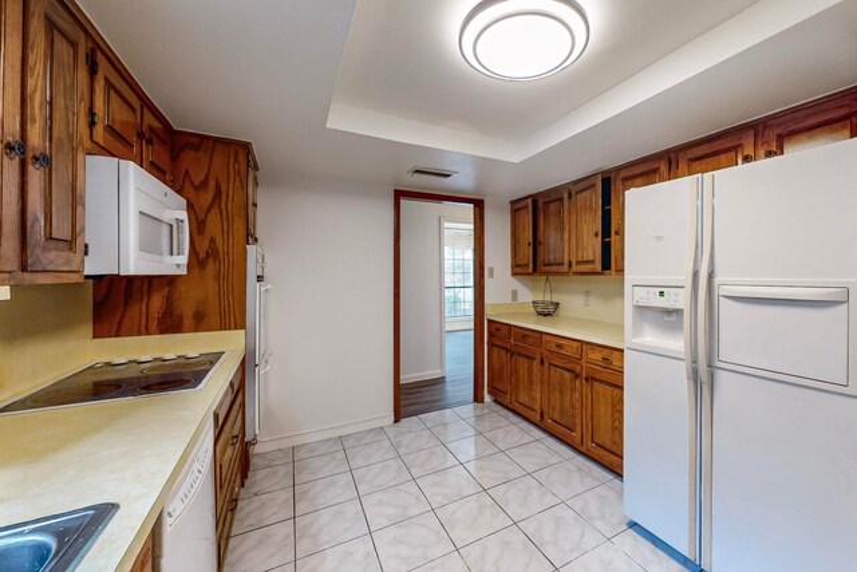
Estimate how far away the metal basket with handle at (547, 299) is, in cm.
330.9
